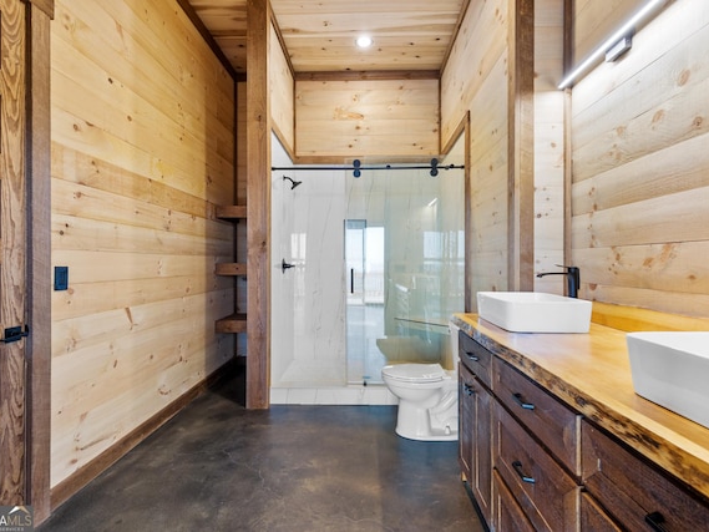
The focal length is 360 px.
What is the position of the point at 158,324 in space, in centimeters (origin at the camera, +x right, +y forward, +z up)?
(-136, 248, -41)

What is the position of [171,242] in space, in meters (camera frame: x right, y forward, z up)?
(-1.35, 2.64, 0.17)

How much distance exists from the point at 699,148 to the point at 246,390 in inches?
122

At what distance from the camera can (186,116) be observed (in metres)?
2.87

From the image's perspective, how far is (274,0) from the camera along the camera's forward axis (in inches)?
111

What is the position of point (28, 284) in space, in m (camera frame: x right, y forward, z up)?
(-1.36, 1.49, -0.08)

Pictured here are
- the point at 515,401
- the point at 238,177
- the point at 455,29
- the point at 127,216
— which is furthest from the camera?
the point at 238,177

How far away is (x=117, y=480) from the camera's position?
186 cm

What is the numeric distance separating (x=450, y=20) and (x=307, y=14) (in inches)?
47.5

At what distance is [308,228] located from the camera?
360 centimetres

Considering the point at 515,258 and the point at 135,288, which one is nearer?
the point at 515,258

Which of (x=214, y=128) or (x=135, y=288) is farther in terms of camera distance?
(x=214, y=128)

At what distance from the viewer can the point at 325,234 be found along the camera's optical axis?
141 inches

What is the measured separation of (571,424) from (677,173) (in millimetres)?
942

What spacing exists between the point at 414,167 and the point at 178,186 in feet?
6.39

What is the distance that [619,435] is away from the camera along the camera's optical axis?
2.05ft

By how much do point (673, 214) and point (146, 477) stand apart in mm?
2604

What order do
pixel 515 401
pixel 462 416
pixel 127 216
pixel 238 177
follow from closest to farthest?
pixel 515 401 < pixel 462 416 < pixel 127 216 < pixel 238 177

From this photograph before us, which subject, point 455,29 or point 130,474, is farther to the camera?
point 455,29

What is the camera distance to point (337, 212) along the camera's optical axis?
358 centimetres

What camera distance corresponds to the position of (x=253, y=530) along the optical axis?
1.53 m

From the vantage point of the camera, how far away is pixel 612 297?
1.48m

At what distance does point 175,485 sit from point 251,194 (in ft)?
6.19
